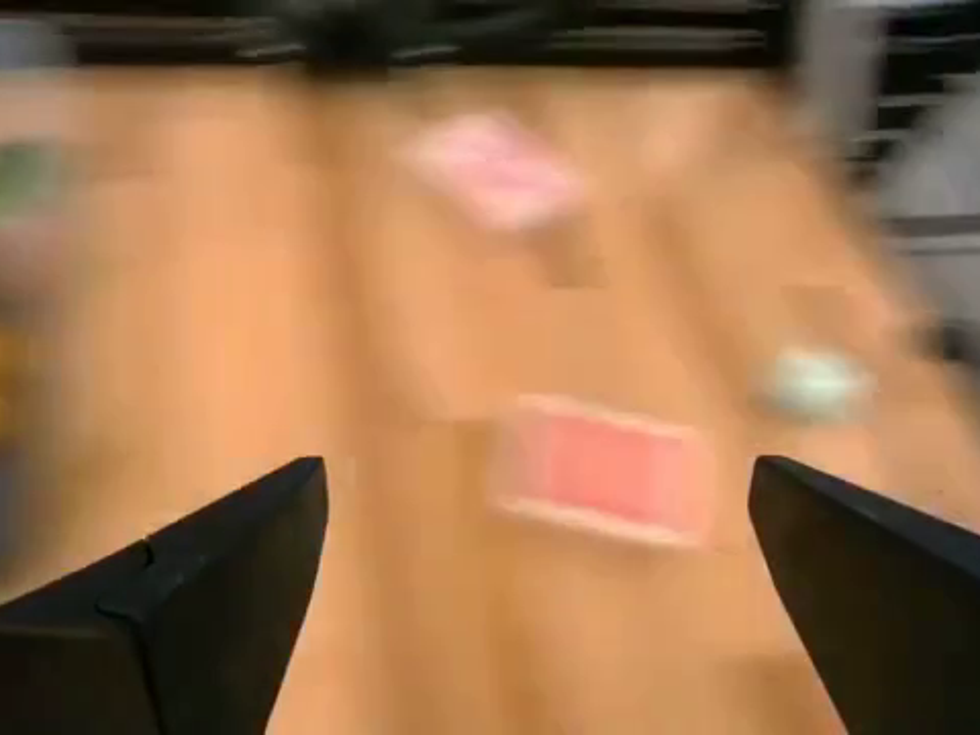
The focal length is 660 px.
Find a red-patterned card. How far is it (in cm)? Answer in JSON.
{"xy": [601, 466], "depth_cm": 34.5}
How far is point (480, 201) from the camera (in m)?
0.429
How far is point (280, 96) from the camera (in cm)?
45.0
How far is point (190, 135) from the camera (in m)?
0.419
